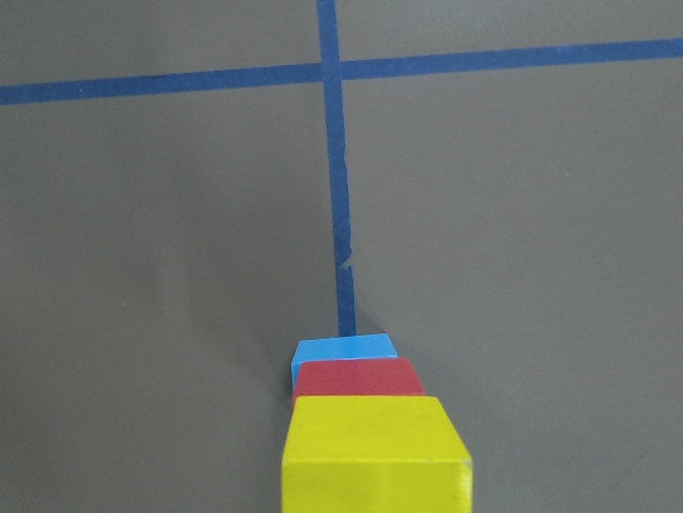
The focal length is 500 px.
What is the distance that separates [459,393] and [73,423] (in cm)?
22.1

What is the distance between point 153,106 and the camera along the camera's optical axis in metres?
0.270

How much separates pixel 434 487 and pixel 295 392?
7.7cm

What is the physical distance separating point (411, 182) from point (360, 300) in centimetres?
7.2

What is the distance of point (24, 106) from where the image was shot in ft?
0.884

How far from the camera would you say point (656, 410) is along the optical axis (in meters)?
0.283

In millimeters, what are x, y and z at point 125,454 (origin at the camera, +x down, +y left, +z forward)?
(113, 124, 284)

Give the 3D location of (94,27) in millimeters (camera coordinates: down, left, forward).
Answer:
(-125, 133, 266)

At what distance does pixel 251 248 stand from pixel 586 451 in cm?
22.4

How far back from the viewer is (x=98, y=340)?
279mm

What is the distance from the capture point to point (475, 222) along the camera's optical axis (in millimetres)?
275

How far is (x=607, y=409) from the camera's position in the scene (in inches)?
11.13

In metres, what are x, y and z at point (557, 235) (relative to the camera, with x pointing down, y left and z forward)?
(-0.013, -0.120, 0.275)

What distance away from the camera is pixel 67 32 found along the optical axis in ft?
0.875

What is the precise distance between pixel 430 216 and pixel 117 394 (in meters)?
0.203

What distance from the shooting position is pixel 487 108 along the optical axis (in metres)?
0.270

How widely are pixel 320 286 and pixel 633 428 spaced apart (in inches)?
7.75

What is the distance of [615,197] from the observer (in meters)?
0.274
